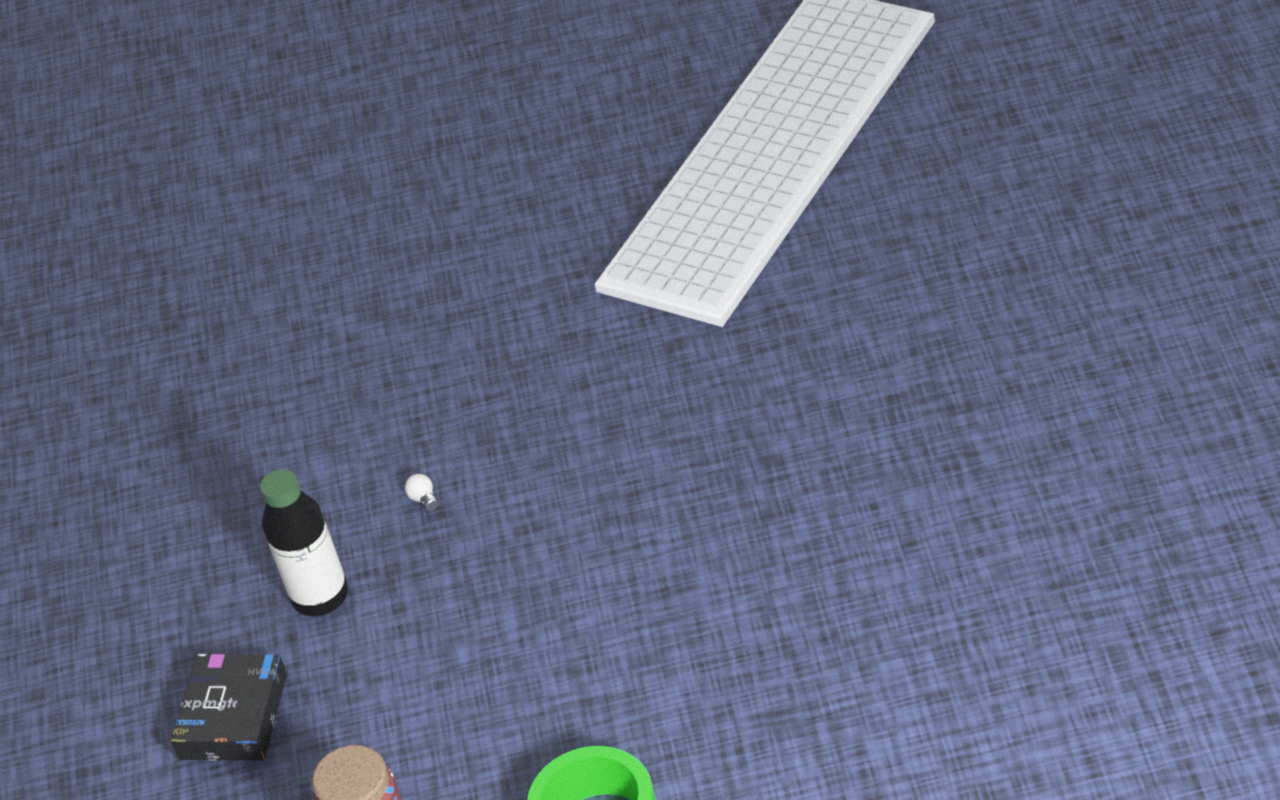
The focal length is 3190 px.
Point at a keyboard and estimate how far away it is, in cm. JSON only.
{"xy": [764, 158], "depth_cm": 293.7}
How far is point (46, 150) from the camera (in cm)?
314.6
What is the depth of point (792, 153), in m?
2.935
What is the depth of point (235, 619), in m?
2.676
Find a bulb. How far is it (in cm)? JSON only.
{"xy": [421, 491], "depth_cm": 271.6}
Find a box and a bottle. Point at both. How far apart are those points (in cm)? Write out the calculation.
Box: pixel (229, 707), depth ≈ 257.5 cm
Bottle: pixel (301, 546), depth ≈ 260.1 cm
Difference in the image plane ≈ 14.0 cm
Depth difference = 260.1 − 257.5 = 2.6 cm
Total distance = √(difference in the image plane² + depth difference²) = √(14.0² + 2.6²) = 14.2 cm
